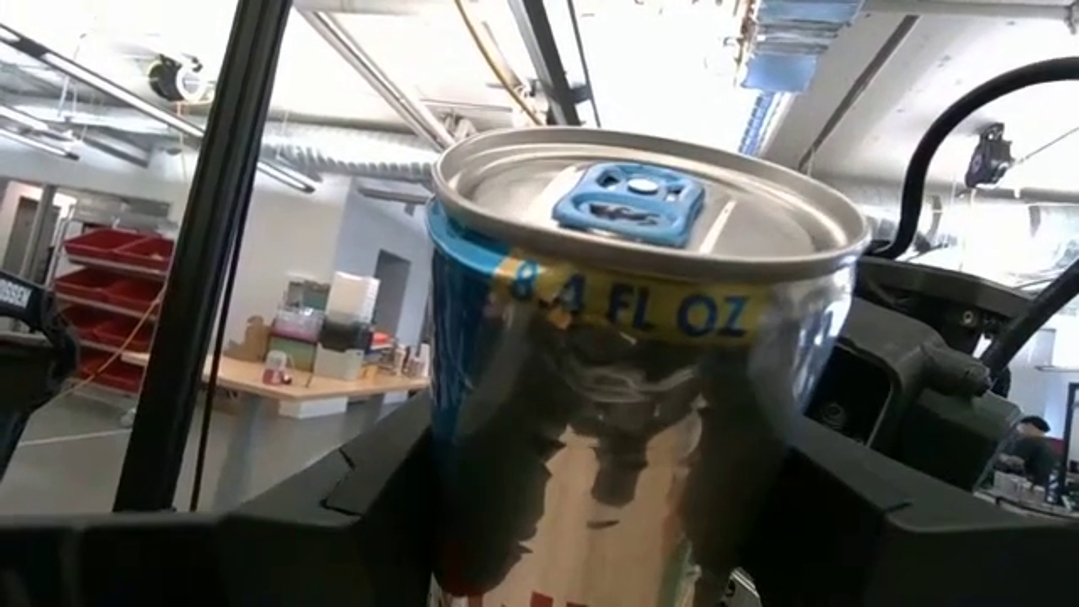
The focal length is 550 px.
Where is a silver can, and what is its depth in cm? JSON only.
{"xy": [646, 255], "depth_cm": 5.8}
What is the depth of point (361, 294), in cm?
265.1
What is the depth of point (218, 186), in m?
0.524
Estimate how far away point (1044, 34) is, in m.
2.410
